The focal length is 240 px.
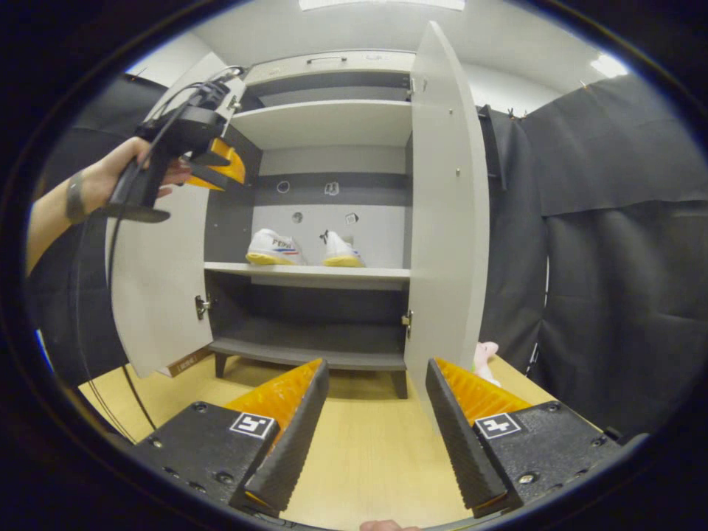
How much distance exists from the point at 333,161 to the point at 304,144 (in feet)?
0.42

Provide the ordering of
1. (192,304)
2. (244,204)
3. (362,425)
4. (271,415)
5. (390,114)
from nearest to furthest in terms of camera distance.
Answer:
1. (271,415)
2. (362,425)
3. (192,304)
4. (390,114)
5. (244,204)

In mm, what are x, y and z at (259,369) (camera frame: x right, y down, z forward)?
(-262, 314, 541)

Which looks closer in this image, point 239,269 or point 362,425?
point 362,425

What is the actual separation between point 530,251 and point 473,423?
109.9cm

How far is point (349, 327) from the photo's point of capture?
623mm

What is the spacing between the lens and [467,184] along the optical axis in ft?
0.62

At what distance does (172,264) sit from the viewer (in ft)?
1.19

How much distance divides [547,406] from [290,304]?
28.34 inches

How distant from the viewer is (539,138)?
734 millimetres

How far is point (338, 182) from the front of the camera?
2.307 ft

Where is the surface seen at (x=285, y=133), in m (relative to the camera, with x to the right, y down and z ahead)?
(-0.221, -0.458, 0.593)

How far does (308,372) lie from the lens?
127 mm

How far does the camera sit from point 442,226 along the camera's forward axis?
266 mm

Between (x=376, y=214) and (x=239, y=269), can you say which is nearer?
(x=239, y=269)

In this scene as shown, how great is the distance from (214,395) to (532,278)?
1.26 m

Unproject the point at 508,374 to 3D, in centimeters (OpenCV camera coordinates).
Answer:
(46.4, 37.8, 53.2)

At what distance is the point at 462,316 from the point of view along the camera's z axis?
0.20 m

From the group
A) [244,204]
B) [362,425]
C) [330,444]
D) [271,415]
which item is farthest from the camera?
[244,204]

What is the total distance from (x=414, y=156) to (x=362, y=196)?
0.30 m

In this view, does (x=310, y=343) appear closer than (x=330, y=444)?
No

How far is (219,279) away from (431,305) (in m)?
0.51

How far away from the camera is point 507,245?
0.87 m
